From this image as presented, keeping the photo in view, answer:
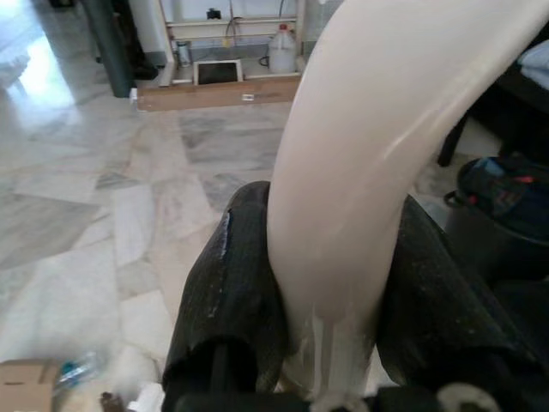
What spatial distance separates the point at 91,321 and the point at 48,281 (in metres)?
0.197

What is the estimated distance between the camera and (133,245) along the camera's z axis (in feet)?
3.323

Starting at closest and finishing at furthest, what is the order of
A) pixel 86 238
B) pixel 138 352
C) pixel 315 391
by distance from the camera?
pixel 315 391, pixel 138 352, pixel 86 238

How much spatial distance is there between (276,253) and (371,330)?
0.98 inches

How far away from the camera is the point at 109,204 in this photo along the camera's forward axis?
3.761ft

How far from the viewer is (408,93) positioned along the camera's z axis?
8.0 cm

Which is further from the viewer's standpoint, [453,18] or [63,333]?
[63,333]

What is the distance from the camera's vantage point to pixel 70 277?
3.068 feet

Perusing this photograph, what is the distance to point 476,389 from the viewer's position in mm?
82

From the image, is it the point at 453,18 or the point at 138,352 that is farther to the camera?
the point at 138,352

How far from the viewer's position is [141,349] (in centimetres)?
79.3

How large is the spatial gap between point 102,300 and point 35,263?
25.8cm

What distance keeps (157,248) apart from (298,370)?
0.997 meters

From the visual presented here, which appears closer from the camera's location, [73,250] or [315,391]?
[315,391]

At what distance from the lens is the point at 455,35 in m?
0.074

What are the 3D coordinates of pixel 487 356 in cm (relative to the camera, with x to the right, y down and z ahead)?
(5.0, 3.7, 8.1)

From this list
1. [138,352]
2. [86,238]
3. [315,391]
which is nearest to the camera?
[315,391]

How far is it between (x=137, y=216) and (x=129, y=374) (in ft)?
1.609

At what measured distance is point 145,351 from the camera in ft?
2.597

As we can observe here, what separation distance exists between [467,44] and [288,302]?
2.60 inches

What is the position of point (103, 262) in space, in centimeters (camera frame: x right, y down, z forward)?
(-47.7, 17.2, 97.1)

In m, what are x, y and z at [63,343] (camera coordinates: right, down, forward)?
(-0.491, 0.334, 0.810)

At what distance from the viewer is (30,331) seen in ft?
2.730
